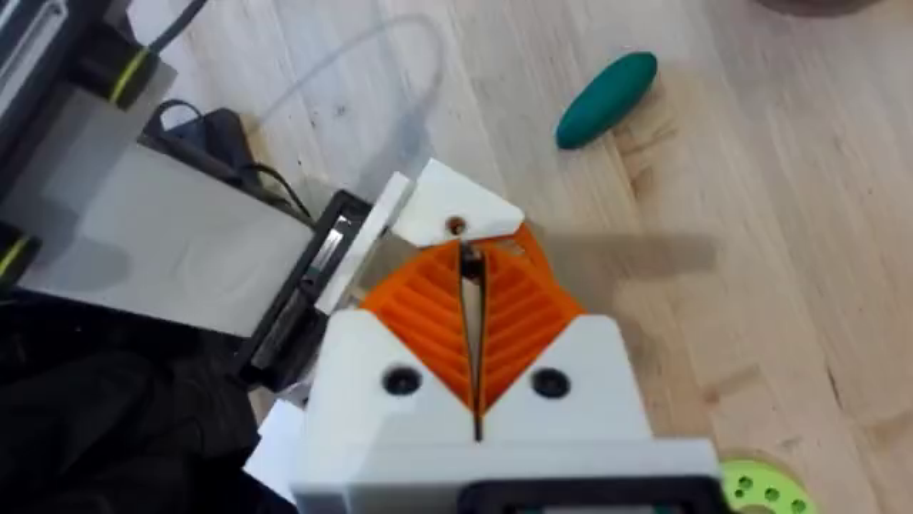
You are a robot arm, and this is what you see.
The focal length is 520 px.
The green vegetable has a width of 3 cm.
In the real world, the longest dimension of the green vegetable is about 9 cm.
